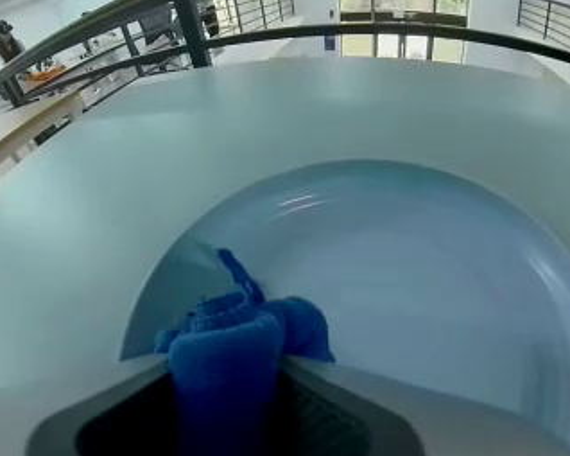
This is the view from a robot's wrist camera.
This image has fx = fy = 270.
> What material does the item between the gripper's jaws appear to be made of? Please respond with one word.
Fabric
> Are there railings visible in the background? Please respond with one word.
Yes
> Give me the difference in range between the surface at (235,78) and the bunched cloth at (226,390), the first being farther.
Close to 42.0cm.
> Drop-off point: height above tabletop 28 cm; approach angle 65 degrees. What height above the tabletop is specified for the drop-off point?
The specified height above the tabletop is 28 cm.
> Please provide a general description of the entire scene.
A dark gripper at the bottom of the view is holding a bunched blue item over a large, shallow, round plate or basin with a glossy surface. This rests on a smooth, pale tabletop. Beyond it are dark railings and a bright interior with glazed doors or windows.
